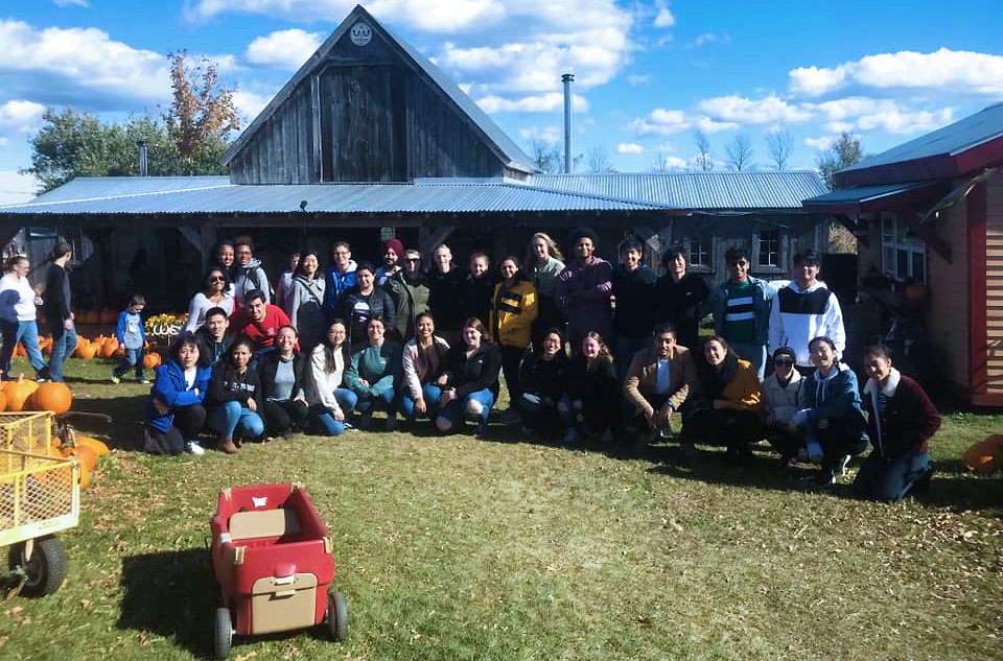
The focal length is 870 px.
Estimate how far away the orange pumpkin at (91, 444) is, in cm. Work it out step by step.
Opposite edges: (75, 438), (110, 453)
Physical span ≈ 33.2 cm
Span in pixels = sqrt((110 - 75)^2 + (453 - 438)^2) = 38 px
Depth = focal length * physical span / span in pixels = 870 * 33.2 / 38 = 760.1 cm
